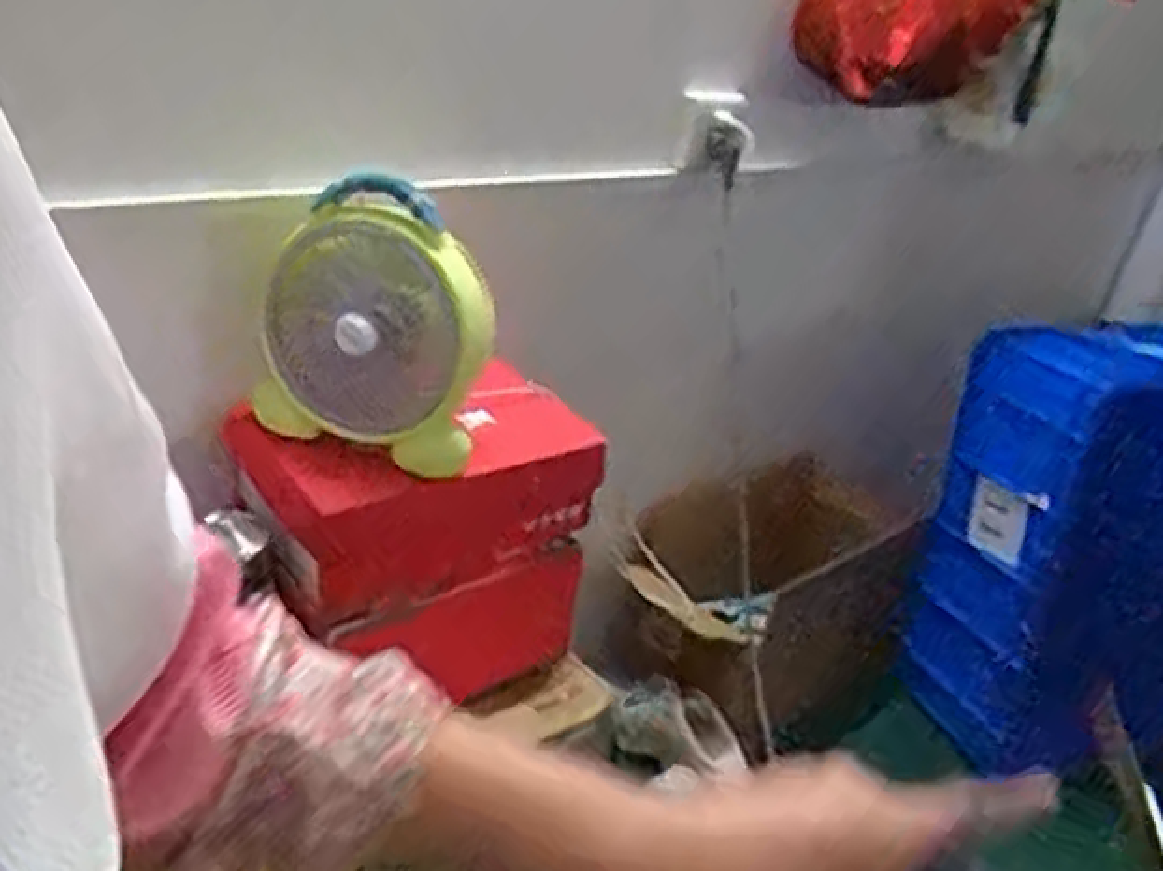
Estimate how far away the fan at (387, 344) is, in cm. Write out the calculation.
Endpoints: (398, 177), (400, 468)
Actual size ~ 27.1 cm
Size in the image = sqrt((400 - 398)**2 + (468 - 177)**2) = 291 px
Focal length ~ 1140 px
Depth = focal length * actual size / size in the image = 1140 * 27.1 / 291 = 106.2 cm
